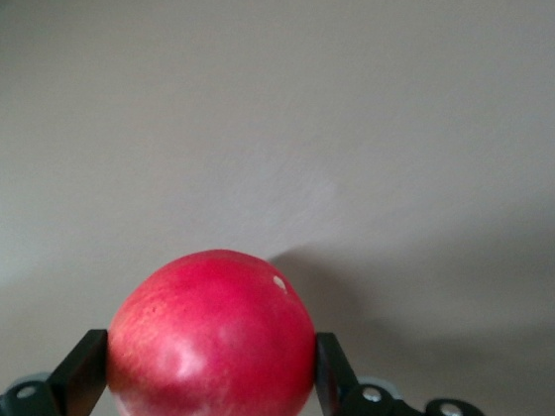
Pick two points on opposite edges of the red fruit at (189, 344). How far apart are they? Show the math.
Actual size ≈ 7.6 cm
Edges: (108, 344), (313, 344)
Apparent size = 313 − 108 = 205 px
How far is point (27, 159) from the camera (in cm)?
30.7
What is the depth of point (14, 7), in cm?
32.0
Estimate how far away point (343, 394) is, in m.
0.11
